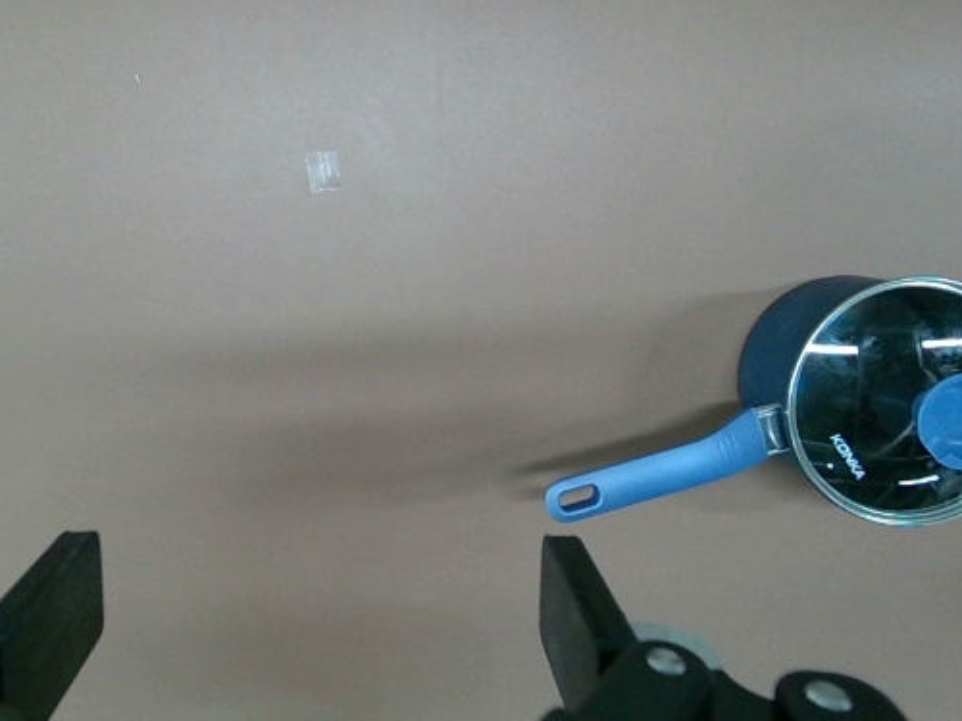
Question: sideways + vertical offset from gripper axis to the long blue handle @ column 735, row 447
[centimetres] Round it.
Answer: 26 right, then 9 down

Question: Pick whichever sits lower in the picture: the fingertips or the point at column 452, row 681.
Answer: the point at column 452, row 681

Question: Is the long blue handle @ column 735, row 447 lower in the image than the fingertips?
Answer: no

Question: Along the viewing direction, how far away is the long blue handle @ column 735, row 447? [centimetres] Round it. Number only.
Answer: 50

